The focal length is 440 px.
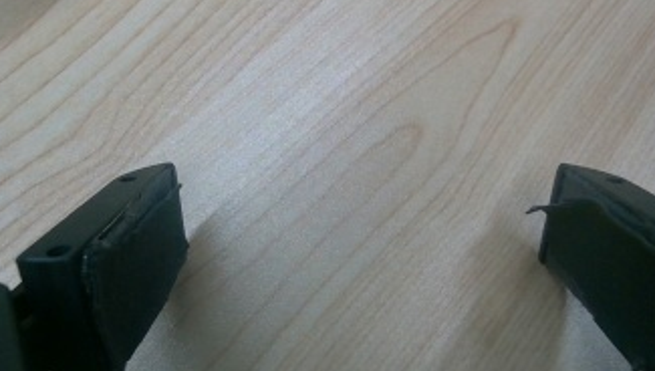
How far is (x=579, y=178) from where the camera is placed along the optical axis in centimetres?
7.5

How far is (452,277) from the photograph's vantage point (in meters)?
0.097

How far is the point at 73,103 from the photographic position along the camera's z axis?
0.387ft

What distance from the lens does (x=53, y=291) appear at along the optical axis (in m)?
0.061

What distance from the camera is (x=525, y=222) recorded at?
4.04 inches

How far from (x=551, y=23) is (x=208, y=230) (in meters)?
0.115

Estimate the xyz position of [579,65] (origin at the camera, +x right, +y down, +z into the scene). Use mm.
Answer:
(71, -34, 123)

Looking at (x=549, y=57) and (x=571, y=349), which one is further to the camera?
(x=549, y=57)

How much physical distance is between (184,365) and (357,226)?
0.156 feet

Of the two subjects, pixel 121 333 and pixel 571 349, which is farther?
pixel 571 349

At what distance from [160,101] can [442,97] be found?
0.249 ft

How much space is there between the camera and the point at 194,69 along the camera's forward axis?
4.83 inches

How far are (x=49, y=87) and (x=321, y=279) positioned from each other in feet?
0.301

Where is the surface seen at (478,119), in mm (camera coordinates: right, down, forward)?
(40, -17, 115)

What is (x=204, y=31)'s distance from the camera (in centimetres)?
12.9

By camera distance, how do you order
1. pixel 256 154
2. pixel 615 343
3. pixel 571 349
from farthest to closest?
pixel 256 154 → pixel 571 349 → pixel 615 343

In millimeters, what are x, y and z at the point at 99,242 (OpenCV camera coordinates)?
(-34, 9, 65)

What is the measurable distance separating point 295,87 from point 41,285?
0.078 metres

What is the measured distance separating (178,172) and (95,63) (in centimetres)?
4.4

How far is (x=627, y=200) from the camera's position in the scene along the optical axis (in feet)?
0.215

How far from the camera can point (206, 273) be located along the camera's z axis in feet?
0.321

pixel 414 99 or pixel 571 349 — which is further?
pixel 414 99

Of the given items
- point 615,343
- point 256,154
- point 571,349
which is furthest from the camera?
point 256,154
